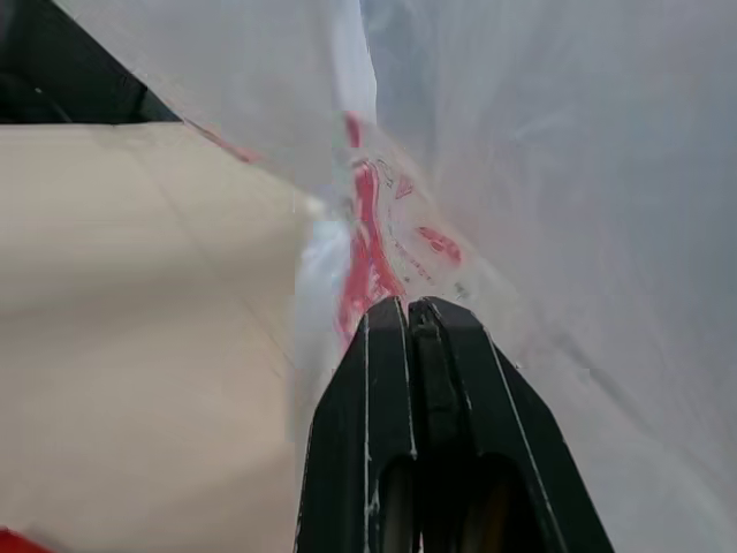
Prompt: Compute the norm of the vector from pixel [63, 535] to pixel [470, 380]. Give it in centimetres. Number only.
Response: 22.4

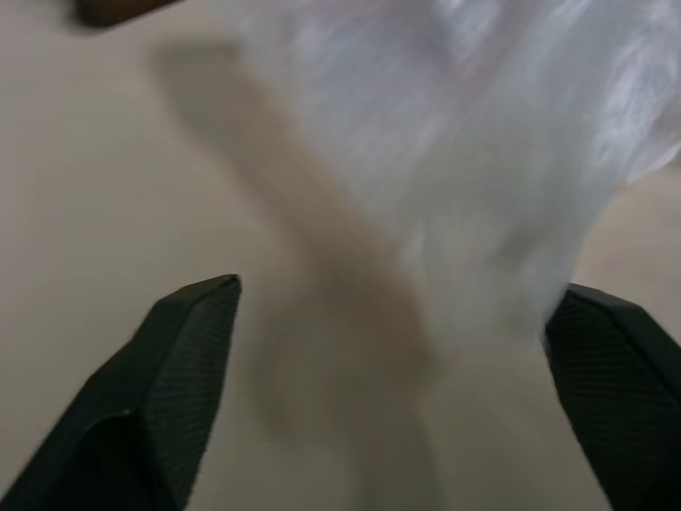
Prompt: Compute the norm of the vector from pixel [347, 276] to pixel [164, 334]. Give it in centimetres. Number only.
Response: 7.2

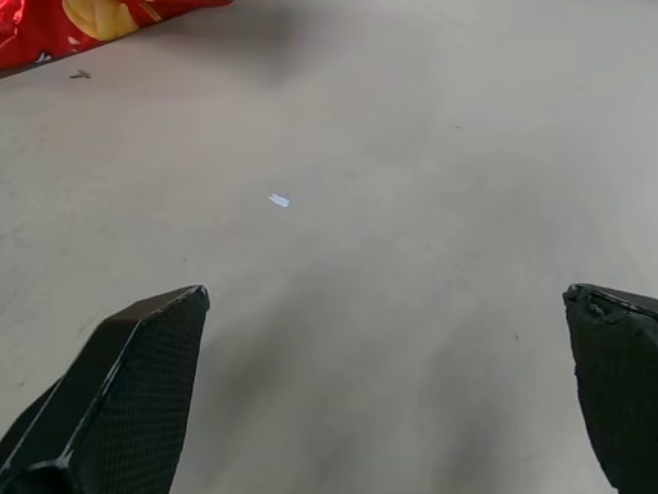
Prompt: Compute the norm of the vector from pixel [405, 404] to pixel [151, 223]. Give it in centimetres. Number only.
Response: 10.4

